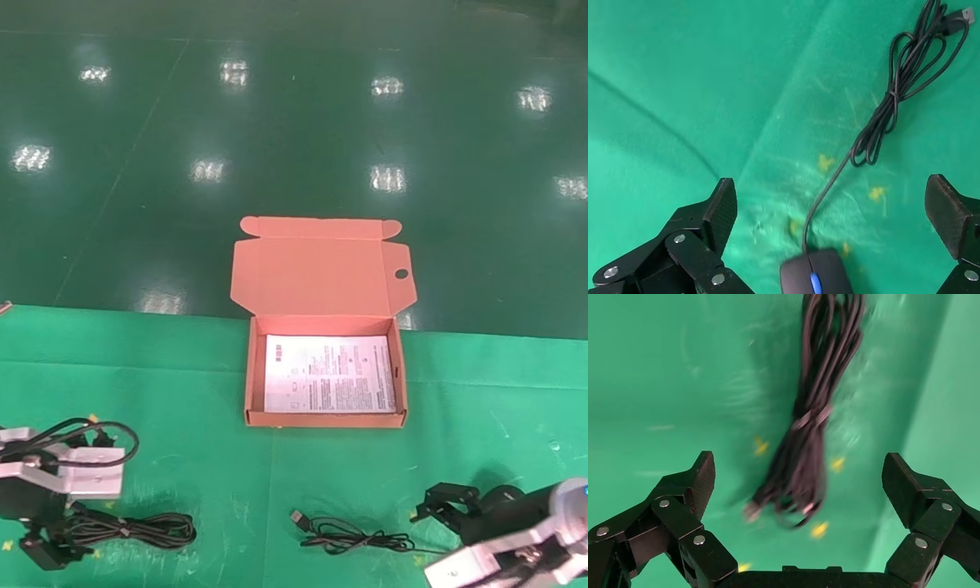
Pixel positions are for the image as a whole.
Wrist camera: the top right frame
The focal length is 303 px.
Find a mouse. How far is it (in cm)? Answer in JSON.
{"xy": [817, 280], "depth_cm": 23.9}
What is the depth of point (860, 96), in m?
0.239
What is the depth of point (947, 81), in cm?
25.6
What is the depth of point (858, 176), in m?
0.253
